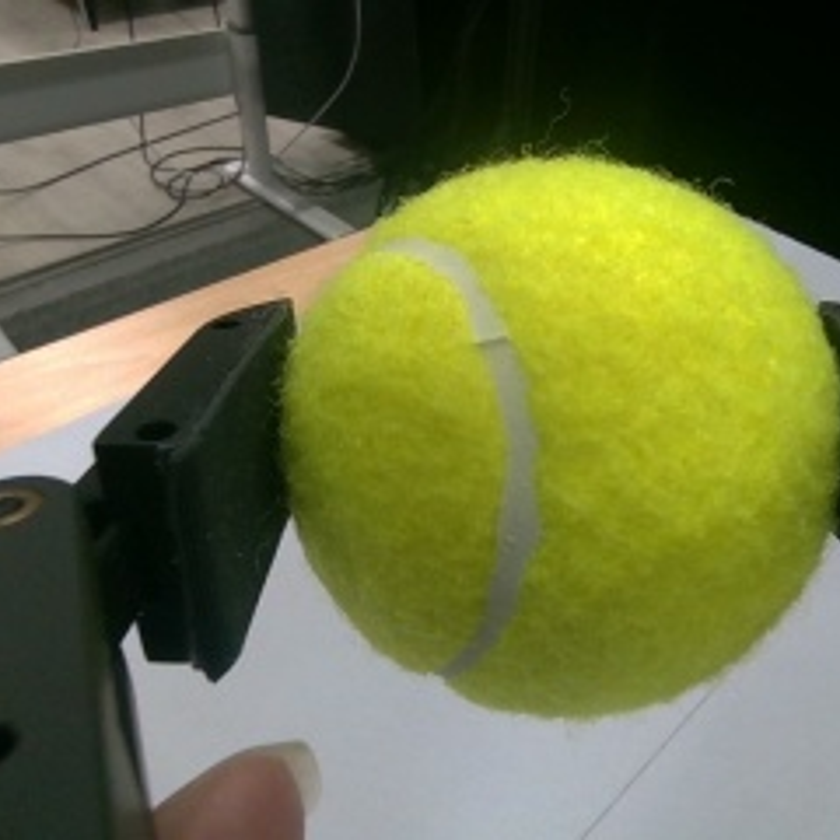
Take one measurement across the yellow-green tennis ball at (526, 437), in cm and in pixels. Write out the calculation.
Physical size ≈ 6.9 cm
Opposite edges: (285, 437), (838, 437)
Apparent size = 838 − 285 = 553 px
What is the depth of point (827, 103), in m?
1.18
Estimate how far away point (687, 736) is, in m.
0.28
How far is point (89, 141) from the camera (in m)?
2.31
